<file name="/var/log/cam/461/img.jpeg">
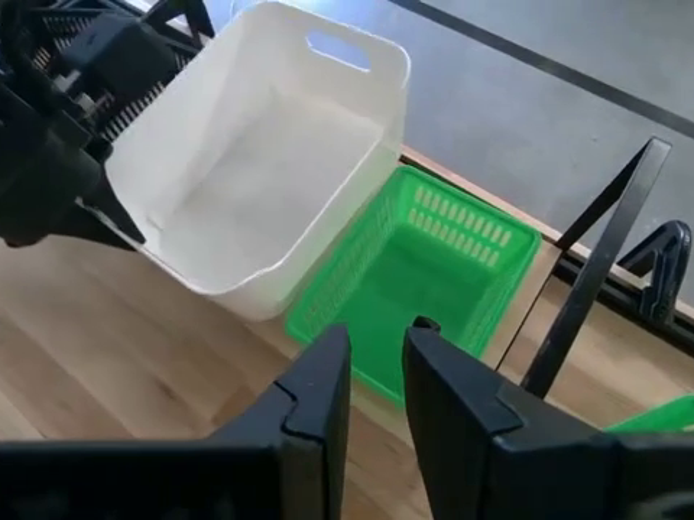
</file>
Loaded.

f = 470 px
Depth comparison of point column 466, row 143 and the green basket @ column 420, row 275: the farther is point column 466, row 143.
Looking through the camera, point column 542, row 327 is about 40 centimeters away.
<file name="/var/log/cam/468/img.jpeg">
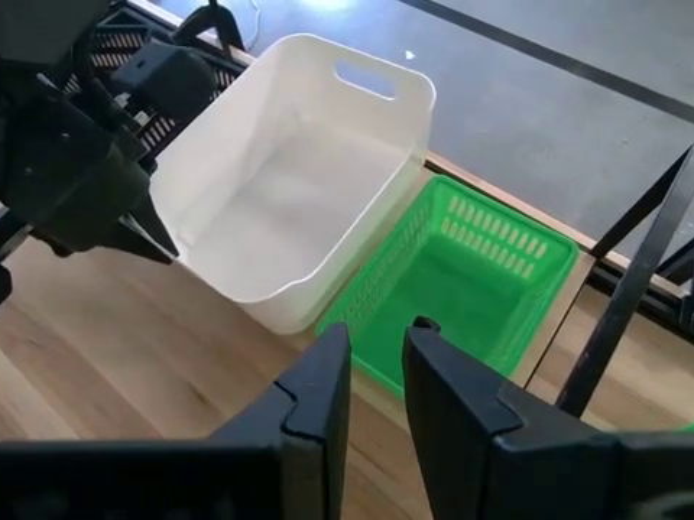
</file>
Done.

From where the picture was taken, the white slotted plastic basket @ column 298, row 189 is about 44 centimeters away.
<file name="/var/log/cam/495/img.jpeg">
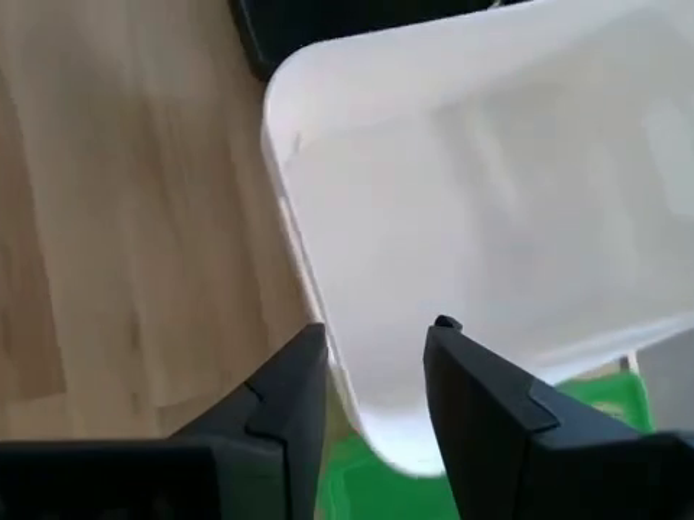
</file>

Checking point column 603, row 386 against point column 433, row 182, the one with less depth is point column 603, row 386.
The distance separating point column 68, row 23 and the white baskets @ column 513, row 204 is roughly 28 centimeters.
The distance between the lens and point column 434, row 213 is 28 centimeters.
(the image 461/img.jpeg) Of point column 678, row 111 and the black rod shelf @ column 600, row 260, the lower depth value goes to the black rod shelf @ column 600, row 260.
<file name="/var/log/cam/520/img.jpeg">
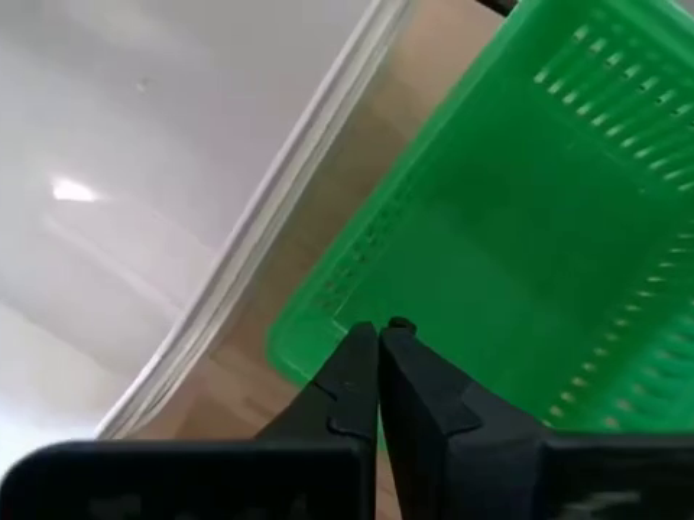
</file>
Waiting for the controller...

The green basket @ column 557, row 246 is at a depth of 22 centimeters.
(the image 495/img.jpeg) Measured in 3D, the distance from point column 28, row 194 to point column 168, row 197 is 8 centimeters.
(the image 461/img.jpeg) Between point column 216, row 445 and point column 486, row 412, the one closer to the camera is point column 216, row 445.
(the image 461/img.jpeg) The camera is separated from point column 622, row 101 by 166 centimeters.
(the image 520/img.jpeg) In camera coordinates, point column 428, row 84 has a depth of 25 centimeters.
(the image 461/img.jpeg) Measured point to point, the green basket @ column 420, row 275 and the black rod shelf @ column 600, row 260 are 16 centimeters apart.
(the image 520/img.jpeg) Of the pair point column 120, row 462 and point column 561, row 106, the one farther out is point column 561, row 106.
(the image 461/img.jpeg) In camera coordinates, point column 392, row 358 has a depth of 37 centimeters.
